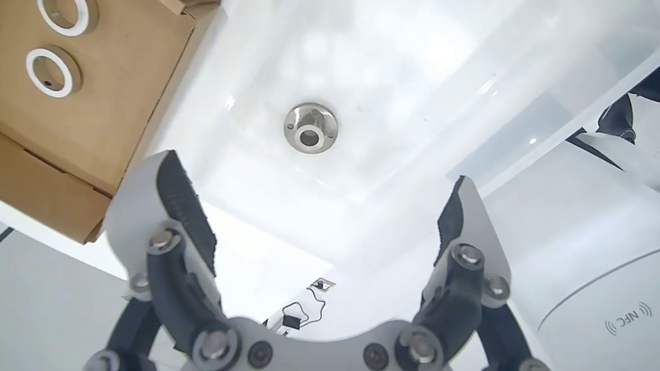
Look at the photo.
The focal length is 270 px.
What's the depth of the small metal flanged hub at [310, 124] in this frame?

approx. 26.0 centimetres

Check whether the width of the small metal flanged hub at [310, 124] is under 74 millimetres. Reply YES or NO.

YES

